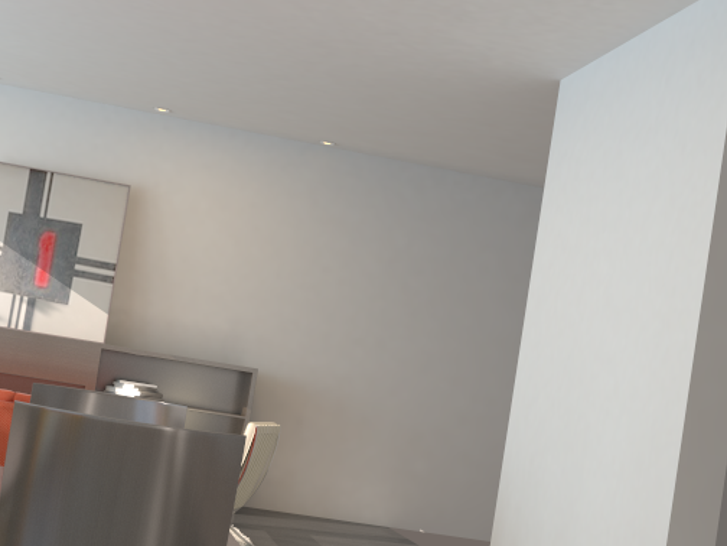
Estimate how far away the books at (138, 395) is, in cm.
1022.1
